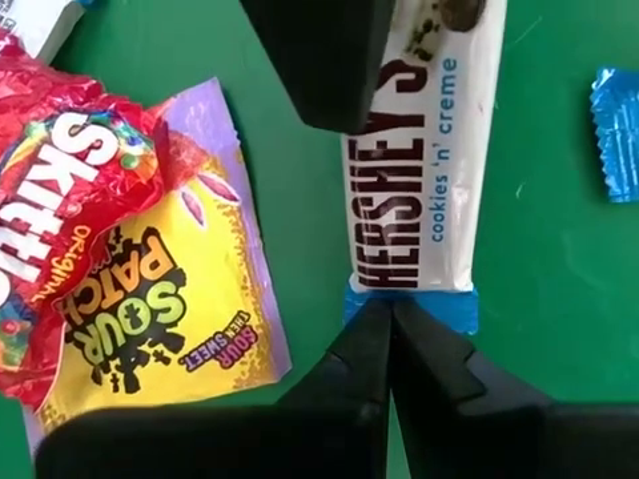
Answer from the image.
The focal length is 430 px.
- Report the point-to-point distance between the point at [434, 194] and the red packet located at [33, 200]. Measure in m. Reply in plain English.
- They're about 0.087 m apart.
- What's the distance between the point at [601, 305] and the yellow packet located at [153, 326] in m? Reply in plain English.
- Somewhere around 0.109 m.
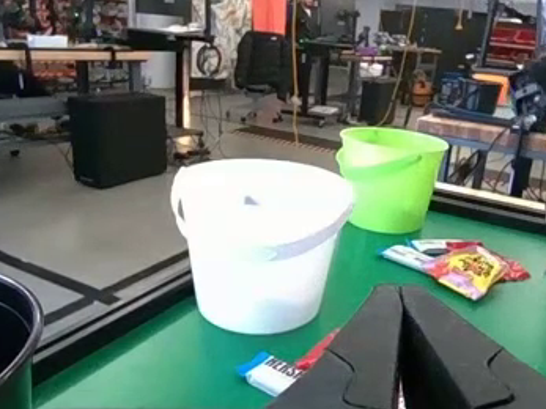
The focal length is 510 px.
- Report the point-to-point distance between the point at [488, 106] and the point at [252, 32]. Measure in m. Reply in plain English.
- They're about 3.435 m apart.
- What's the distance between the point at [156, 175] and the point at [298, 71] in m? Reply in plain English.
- Somewhere around 1.888 m.
